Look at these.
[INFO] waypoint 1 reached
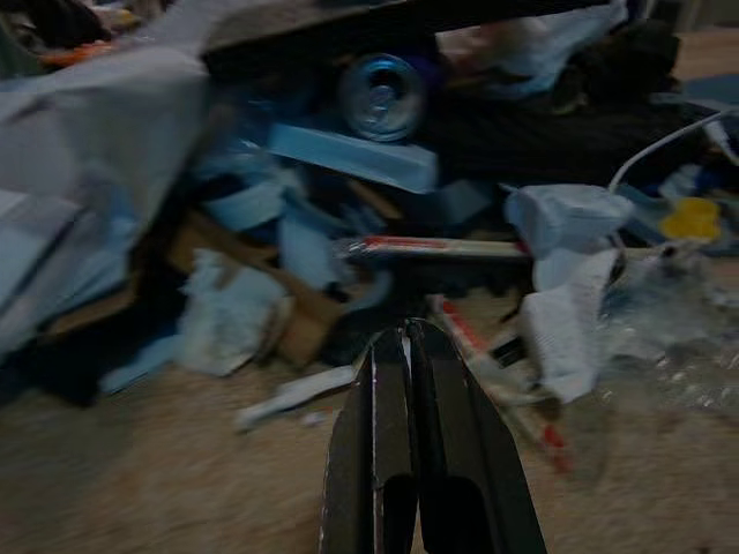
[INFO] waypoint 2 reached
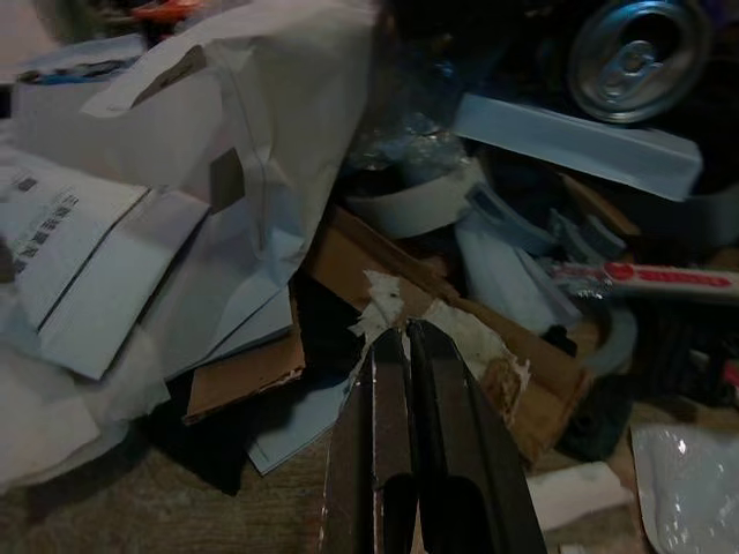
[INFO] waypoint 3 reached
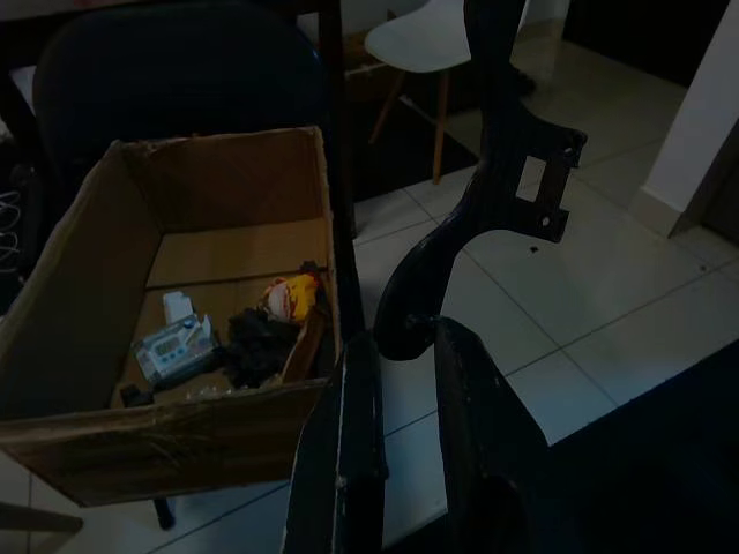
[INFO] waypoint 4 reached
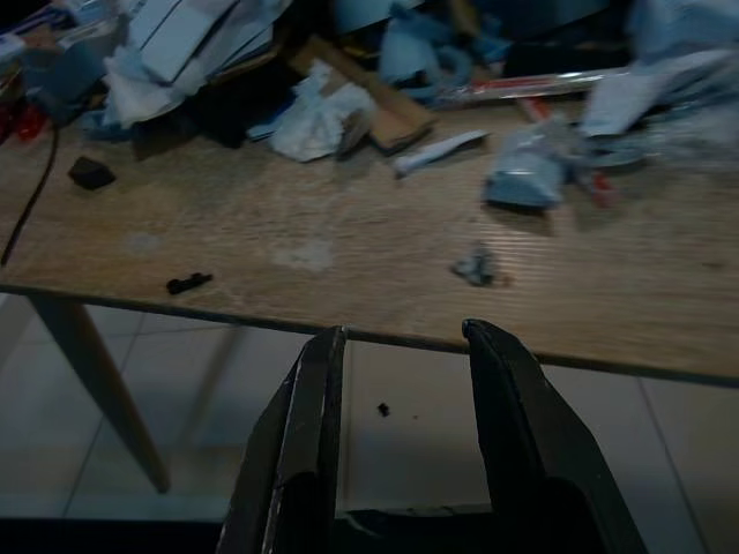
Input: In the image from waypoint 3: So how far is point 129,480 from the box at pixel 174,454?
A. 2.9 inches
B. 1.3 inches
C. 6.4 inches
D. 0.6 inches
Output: A.
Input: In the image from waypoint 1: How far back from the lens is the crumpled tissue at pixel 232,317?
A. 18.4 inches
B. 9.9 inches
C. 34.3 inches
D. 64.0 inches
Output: B.
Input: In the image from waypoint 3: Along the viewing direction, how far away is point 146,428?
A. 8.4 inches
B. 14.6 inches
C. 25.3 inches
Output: B.
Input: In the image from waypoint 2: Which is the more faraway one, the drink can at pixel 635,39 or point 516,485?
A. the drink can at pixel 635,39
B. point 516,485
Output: A.
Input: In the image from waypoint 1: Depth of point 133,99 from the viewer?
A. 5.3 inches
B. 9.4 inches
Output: B.
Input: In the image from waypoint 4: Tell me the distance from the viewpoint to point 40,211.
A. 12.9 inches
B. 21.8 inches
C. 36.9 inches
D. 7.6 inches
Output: A.
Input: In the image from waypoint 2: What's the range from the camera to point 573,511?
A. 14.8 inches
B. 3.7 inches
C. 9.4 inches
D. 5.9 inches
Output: D.
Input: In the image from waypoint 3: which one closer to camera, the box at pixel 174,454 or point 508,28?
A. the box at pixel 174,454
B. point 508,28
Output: B.
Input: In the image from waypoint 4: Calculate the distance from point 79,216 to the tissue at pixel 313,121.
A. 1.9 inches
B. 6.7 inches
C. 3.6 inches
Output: B.
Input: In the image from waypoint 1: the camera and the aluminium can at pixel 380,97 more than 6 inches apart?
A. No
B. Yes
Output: B.
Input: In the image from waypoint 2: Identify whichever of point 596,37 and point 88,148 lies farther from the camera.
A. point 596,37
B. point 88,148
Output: B.
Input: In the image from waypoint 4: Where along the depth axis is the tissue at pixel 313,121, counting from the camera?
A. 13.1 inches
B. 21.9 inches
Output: A.
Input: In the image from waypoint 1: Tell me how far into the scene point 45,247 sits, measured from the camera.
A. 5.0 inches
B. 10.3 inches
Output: B.
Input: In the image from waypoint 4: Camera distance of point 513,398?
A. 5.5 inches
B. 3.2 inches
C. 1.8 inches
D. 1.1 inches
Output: B.
